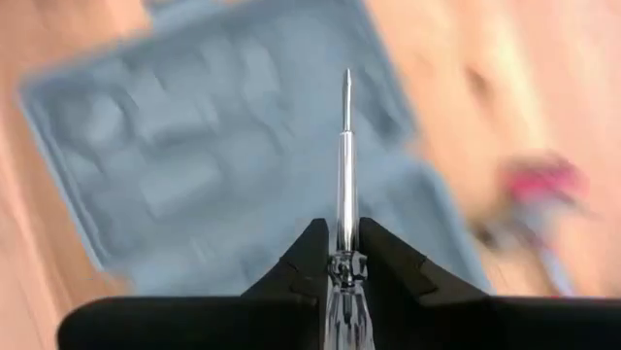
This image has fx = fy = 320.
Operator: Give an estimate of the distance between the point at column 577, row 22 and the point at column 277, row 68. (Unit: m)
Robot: roughly 0.227 m
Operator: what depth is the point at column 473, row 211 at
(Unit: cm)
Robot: roughly 21.7 cm
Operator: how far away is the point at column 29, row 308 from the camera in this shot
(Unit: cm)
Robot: roughly 18.7 cm
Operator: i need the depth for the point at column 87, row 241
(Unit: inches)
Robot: roughly 7.4 in
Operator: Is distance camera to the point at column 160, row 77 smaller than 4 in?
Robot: no
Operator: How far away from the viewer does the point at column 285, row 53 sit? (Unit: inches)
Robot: roughly 8.0 in
